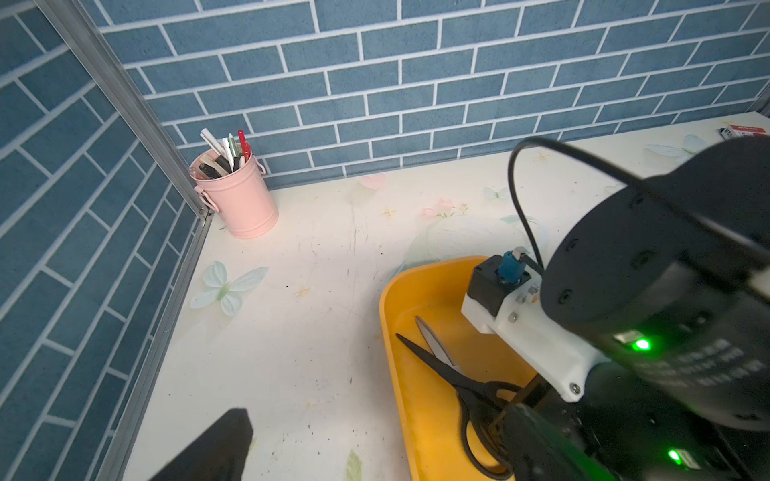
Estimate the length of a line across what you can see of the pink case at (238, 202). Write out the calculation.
Physical size ≈ 11.0 cm
Edge pixels: (228, 174), (251, 237)
Size in pixels = √((251 - 228)² + (237 - 174)²) = 67 px
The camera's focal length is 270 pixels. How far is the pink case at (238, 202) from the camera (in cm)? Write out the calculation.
Depth = focal length · physical size / size in pixels = 270 · 11.0 / 67 = 44.3 cm
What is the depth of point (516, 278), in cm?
19.2
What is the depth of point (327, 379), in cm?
31.9
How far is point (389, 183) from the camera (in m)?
0.532
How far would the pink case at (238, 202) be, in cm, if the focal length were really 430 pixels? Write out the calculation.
Depth = focal length · physical size / size in pixels = 430 · 11.0 / 67 = 70.6 cm
